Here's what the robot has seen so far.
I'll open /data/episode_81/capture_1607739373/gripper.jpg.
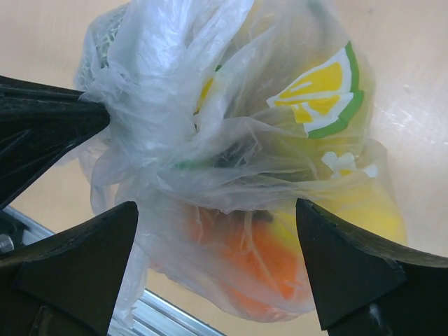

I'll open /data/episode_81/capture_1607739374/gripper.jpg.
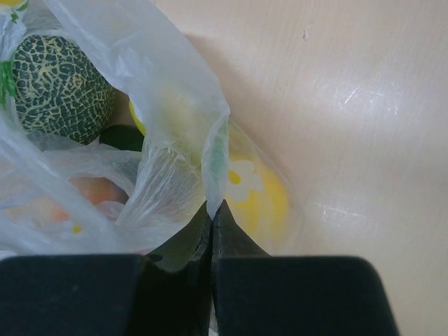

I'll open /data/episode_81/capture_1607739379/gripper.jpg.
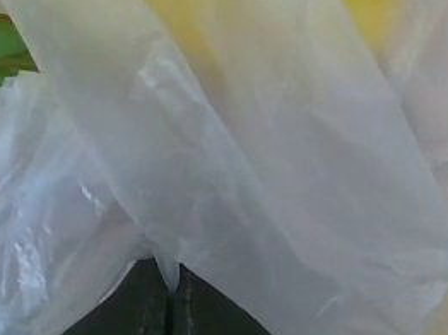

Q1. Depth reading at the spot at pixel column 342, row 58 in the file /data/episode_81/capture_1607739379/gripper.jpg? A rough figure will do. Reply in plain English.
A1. Roughly 125mm.

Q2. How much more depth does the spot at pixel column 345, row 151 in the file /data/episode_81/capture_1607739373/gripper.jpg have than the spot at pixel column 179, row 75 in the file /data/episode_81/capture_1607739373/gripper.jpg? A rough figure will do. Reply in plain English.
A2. Around 50mm, I think.

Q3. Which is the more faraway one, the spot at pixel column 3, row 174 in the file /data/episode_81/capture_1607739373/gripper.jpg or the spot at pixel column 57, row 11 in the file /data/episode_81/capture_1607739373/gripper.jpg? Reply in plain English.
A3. The more distant is the spot at pixel column 57, row 11 in the file /data/episode_81/capture_1607739373/gripper.jpg.

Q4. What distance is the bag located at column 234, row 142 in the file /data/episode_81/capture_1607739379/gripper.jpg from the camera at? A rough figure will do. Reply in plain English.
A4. It's about 128mm away.

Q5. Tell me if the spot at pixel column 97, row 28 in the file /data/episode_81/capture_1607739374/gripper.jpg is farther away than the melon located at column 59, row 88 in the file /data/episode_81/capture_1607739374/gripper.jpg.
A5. No

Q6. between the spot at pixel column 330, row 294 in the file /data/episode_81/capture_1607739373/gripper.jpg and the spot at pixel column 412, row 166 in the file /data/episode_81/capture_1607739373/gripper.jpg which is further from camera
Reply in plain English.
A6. The spot at pixel column 412, row 166 in the file /data/episode_81/capture_1607739373/gripper.jpg is farther.

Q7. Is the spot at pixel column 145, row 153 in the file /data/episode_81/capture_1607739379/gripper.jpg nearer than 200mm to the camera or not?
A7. Yes

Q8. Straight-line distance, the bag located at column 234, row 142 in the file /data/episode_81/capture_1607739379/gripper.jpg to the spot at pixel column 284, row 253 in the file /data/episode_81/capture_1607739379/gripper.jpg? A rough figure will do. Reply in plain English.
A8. Around 24mm.

